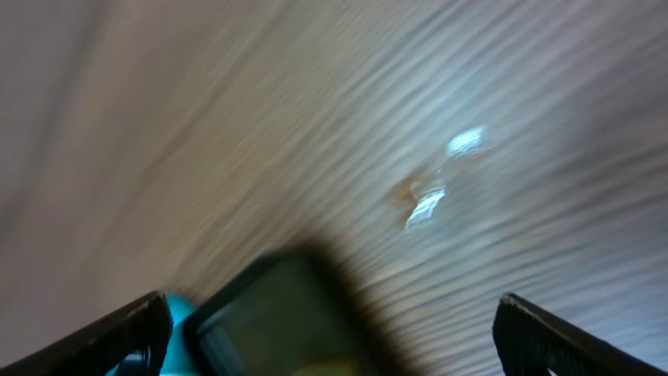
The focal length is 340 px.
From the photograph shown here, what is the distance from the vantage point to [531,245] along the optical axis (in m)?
0.199

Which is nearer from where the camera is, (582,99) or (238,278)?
(582,99)

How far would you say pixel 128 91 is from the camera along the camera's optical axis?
0.358 meters

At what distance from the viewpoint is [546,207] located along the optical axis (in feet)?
0.629

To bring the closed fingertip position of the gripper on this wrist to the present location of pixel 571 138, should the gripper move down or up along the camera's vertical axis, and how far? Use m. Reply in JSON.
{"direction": "up", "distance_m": 0.061}

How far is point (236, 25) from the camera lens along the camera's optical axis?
0.277m

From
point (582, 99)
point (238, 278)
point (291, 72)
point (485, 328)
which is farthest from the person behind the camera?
point (238, 278)

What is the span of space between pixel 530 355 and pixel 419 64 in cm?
17.8

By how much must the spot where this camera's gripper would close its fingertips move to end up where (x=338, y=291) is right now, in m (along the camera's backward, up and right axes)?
(-0.175, -0.049, 0.006)

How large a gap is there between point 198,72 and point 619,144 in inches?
12.20

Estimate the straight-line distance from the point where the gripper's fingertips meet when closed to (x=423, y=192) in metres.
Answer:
0.147

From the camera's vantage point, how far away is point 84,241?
45.7 cm

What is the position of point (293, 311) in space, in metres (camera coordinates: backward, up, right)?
(-0.290, -0.107, -0.032)

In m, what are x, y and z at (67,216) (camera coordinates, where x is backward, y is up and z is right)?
(-0.469, -0.042, -0.368)

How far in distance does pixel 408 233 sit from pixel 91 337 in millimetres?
196

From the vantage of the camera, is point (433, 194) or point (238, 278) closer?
point (433, 194)

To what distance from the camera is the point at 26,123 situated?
47.5 centimetres

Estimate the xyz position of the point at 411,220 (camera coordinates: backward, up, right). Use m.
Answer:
(-0.232, -0.023, 0.055)

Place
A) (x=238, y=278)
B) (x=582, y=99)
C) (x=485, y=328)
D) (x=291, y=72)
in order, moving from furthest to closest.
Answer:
(x=238, y=278)
(x=291, y=72)
(x=485, y=328)
(x=582, y=99)

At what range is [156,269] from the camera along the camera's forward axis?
1.272 ft

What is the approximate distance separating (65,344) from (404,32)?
22.0 cm

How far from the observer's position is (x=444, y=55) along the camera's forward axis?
20.6 cm

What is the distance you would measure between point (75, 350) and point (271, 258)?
22.5 centimetres

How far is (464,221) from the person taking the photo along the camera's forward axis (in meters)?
0.215

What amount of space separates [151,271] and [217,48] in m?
0.264

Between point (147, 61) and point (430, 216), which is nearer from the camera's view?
point (430, 216)

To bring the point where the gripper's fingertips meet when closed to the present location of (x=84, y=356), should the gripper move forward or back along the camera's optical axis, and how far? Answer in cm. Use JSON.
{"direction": "back", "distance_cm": 3.1}
